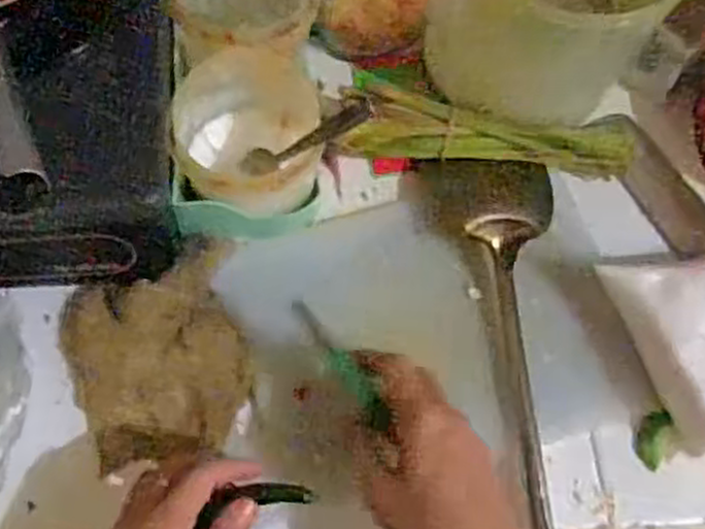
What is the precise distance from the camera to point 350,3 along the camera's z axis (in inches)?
24.59

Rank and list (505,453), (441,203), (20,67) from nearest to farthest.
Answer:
(20,67) → (505,453) → (441,203)

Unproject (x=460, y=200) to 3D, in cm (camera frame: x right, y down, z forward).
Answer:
(7.8, -4.9, 62.1)

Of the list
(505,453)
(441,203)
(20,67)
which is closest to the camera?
(20,67)

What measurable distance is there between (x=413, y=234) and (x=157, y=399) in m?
0.220

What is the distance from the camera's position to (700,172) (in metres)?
0.653

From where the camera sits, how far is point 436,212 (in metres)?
0.618

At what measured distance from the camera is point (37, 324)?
1.848 feet

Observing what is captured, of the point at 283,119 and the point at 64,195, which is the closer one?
the point at 64,195

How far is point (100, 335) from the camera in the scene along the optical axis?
550 mm

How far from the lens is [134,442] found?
1.783 ft

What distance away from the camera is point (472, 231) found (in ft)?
1.950

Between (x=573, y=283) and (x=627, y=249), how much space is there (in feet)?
0.173

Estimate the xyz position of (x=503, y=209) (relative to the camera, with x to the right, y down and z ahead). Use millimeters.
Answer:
(107, -41, 610)

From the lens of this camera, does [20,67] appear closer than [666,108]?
Yes

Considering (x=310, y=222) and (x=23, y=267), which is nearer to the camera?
(x=23, y=267)

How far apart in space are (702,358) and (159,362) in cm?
34.8

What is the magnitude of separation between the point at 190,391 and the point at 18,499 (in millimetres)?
135

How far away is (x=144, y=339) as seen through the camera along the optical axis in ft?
1.817

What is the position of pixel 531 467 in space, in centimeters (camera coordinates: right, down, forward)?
(11.2, 13.0, 55.5)

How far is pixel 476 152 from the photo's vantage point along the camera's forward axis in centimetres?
62.3

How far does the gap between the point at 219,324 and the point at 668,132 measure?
0.374m

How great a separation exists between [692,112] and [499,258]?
19.9cm
